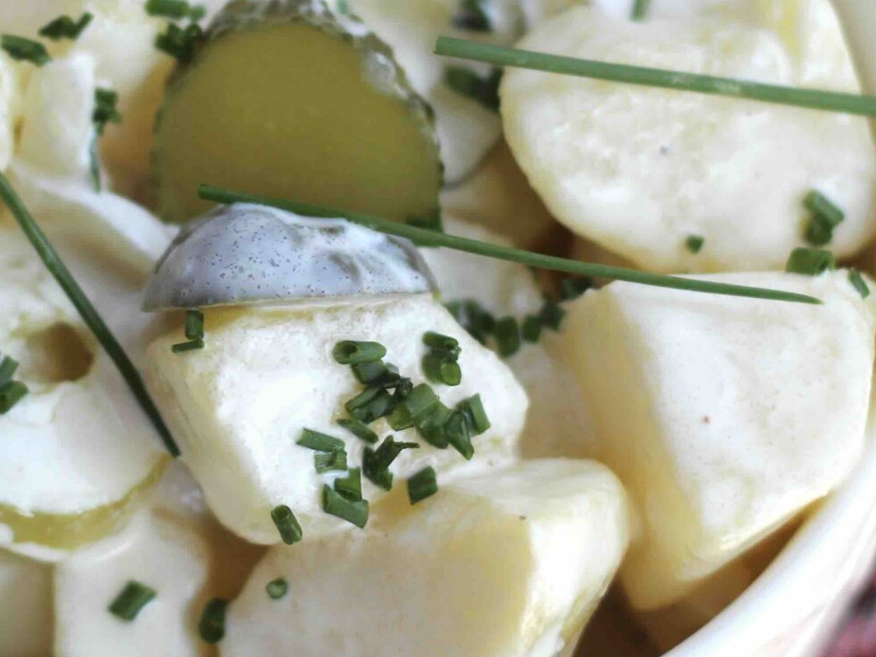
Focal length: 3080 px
the sliced pickle located at 296,116 range from camera: 27.6cm
